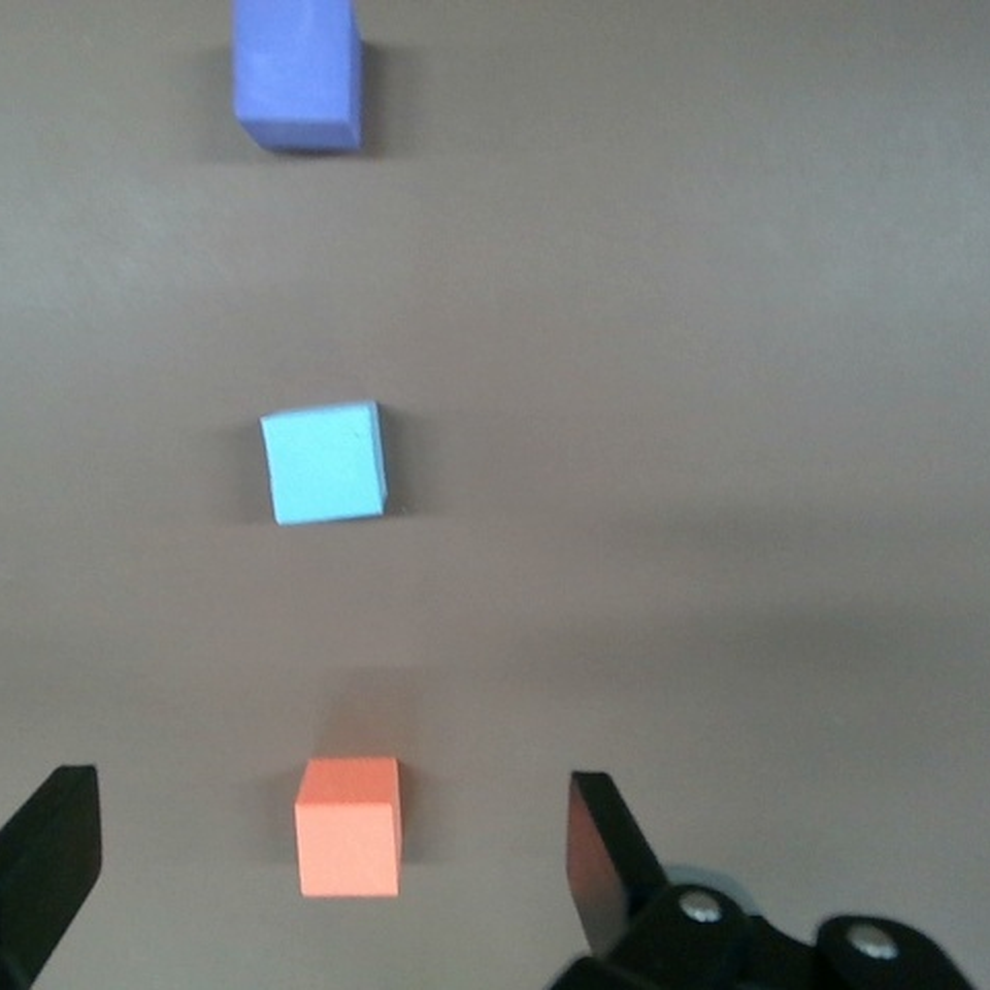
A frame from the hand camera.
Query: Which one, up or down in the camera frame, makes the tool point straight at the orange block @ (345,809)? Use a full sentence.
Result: As shown by the wrist cam, the gripper reaches the orange block @ (345,809) in aim by moving down.
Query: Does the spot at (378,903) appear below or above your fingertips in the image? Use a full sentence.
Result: In the image, the spot at (378,903) is below the fingertips.
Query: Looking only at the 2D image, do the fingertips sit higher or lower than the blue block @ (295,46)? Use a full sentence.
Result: The fingertips are lower in the 2D image.
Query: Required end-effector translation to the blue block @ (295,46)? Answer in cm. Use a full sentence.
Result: Measured from the fingertips in the gripper frame, the blue block @ (295,46) lies 3.7 centimetres left, 25.9 centimetres up and 27.0 centimetres forward.
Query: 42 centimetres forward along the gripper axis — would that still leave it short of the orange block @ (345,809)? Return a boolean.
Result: False
